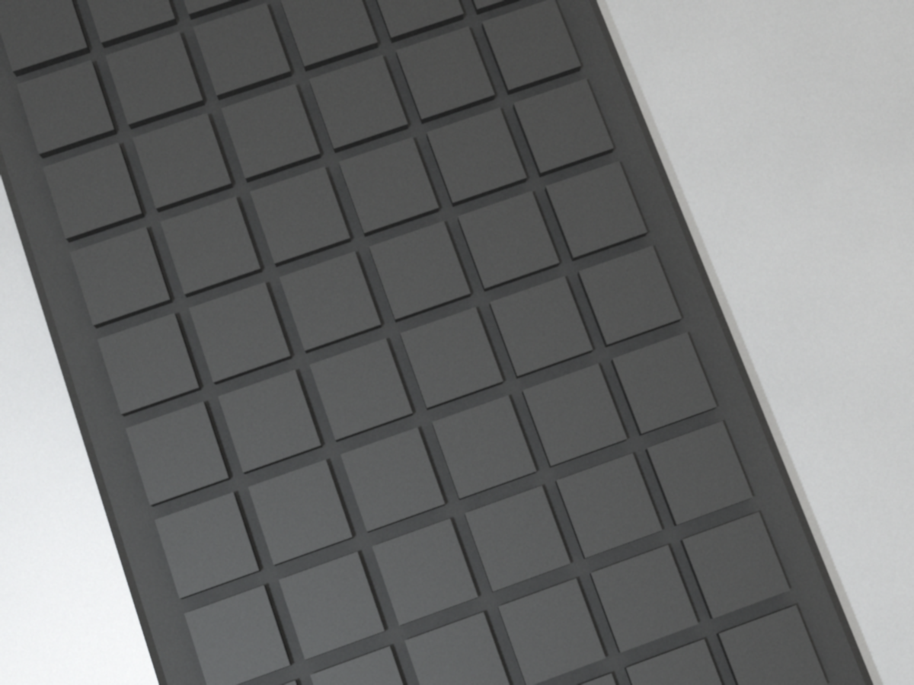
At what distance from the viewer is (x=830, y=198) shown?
0.325m

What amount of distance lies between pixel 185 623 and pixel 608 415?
92 millimetres

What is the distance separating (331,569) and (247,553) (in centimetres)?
1.6

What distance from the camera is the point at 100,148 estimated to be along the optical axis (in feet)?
1.021

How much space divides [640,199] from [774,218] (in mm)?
34

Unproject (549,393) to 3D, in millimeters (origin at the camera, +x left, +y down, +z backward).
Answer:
(-18, 10, -298)

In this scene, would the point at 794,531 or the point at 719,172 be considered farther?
the point at 719,172

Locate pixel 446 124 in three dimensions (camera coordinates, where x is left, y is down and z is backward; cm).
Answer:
(0.2, -4.5, -31.3)

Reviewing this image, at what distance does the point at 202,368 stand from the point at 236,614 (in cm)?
4.9

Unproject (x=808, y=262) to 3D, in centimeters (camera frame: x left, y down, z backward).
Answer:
(-7.5, -1.7, -32.2)

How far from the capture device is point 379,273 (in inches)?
11.93

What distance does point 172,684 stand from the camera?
0.948 feet

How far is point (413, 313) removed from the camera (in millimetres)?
301

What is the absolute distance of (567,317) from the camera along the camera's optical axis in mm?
302

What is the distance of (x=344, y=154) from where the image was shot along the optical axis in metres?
0.311

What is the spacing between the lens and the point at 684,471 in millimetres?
295

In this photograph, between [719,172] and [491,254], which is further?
[719,172]

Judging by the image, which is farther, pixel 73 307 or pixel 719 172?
pixel 719 172

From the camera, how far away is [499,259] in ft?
0.997

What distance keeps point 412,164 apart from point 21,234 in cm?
8.1

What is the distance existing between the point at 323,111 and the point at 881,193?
0.121 meters
